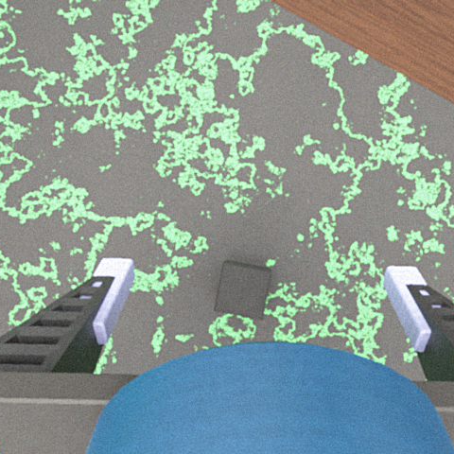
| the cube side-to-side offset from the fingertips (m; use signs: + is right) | -0.008 |
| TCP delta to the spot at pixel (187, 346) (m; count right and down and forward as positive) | (-0.059, 0.189, 0.132) |
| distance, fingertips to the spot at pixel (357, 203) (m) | 0.238 |
